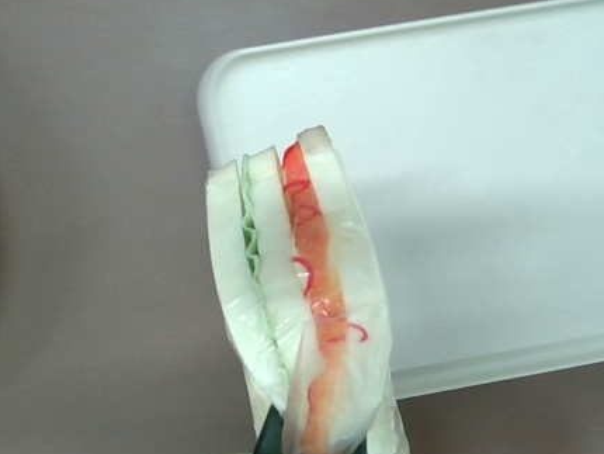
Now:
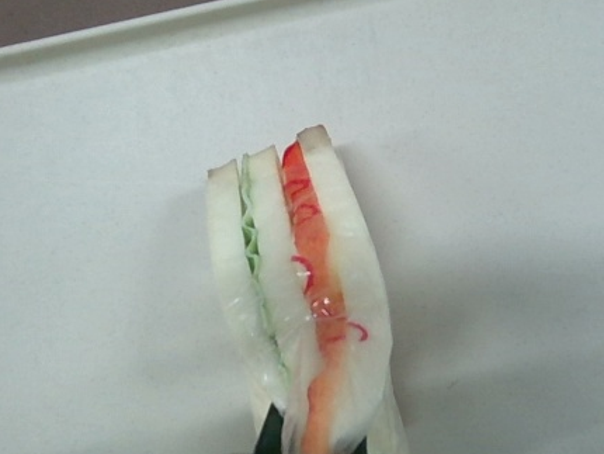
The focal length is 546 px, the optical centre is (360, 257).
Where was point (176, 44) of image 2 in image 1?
[424, 36]
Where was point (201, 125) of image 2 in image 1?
[433, 87]
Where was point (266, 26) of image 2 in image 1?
[478, 28]
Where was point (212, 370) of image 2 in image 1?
[422, 234]
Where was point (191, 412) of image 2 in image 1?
[407, 258]
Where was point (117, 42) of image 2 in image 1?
[390, 32]
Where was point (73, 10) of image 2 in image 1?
[365, 10]
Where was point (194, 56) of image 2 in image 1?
[434, 44]
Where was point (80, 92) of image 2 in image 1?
[365, 61]
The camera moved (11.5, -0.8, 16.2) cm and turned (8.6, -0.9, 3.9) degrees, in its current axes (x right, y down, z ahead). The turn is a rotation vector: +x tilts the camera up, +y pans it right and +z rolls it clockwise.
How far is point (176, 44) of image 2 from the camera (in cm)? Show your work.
Match in image 1: (424, 36)
Lens distortion: small
Corrected for the turn = (424, 36) rotated by (-8.6, 0.9, -3.9) degrees = (418, 122)
Shift in x = 418 - 176 = 242 px
Pixels from centre = 418 - 360 = 58 px
Depth = (focal length * move right - pixels from centre * move ahead) / shift = (546 * 11.5 - 58 * 16.2) / 242 = (6279 - 939.6) / 242 = 5339.4 / 242 = 22.1 cm
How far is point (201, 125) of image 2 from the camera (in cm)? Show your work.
Match in image 1: (433, 87)
Lens distortion: small
Corrected for the turn = (433, 87) rotated by (-8.6, 0.9, -3.9) degrees = (430, 169)
Shift in x = 430 - 201 = 229 px
Pixels from centre = 430 - 360 = 70 px
Depth = (focal length * move right - pixels from centre * move ahead) / shift = (546 * 11.5 - 70 * 16.2) / 229 = (6279 - 1134) / 229 = 5145 / 229 = 22.5 cm
